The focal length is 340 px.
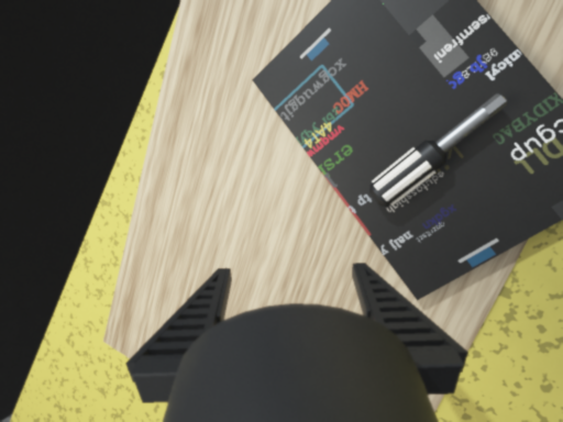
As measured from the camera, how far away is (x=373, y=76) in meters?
0.204

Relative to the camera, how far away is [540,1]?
18.0 cm

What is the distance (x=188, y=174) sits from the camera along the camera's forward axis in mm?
268

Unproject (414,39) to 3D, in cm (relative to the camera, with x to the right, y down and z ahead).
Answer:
(7.6, -9.8, 19.4)

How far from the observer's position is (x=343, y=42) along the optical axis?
20.7 centimetres

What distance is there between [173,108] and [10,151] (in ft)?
1.471

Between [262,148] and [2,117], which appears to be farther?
[2,117]

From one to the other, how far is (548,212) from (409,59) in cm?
11.3

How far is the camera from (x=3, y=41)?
0.452 m

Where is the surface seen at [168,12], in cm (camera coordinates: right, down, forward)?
(-21.3, -37.5, 64.3)

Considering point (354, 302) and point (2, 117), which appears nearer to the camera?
point (354, 302)

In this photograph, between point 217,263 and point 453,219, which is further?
point 217,263

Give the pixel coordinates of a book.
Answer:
[409,96]

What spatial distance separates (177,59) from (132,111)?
51.6cm

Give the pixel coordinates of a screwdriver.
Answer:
(428, 157)

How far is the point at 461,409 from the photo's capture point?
0.726 ft

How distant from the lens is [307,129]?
0.727 feet

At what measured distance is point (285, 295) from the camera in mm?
252

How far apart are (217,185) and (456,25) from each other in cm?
18.2
